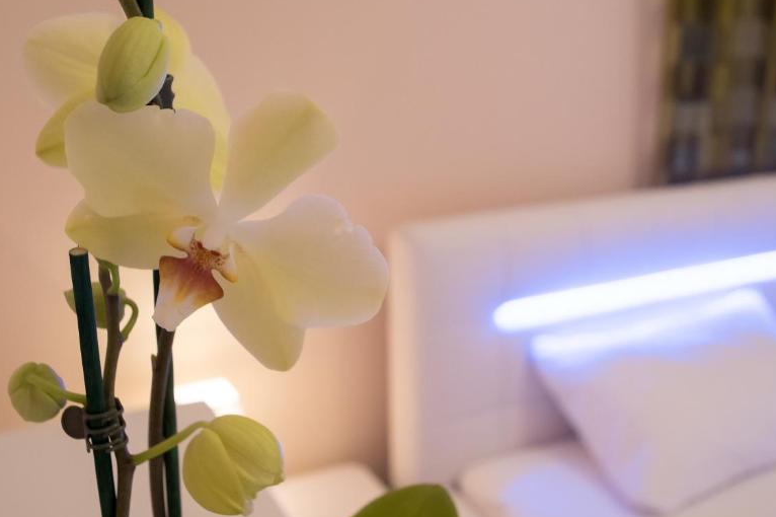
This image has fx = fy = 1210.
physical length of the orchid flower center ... 27 mm
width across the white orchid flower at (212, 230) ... 92 mm
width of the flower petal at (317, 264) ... 41 mm
